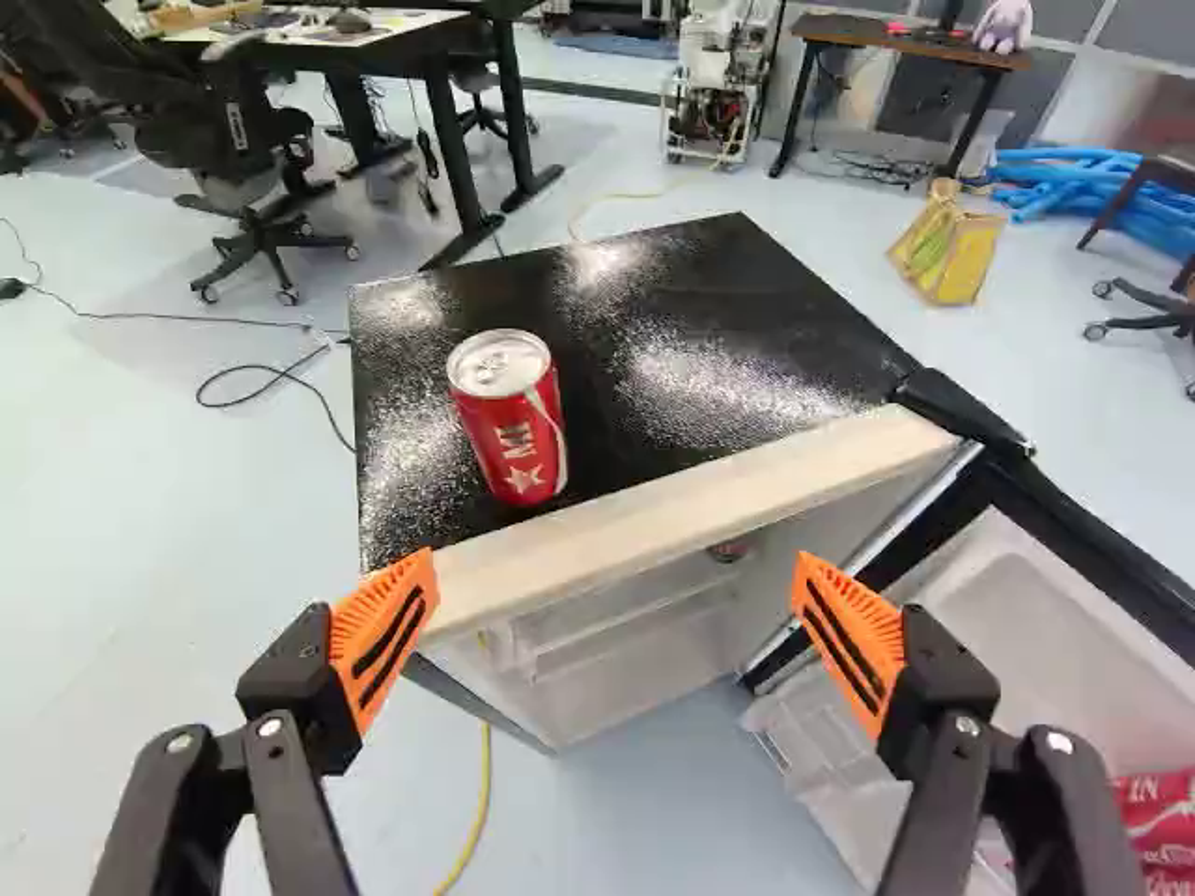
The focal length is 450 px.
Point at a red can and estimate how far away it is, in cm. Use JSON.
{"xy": [510, 419], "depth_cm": 25.5}
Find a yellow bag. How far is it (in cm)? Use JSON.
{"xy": [951, 243], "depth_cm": 170.4}
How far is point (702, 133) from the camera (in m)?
2.552
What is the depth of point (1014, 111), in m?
2.361
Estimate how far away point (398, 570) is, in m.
0.158
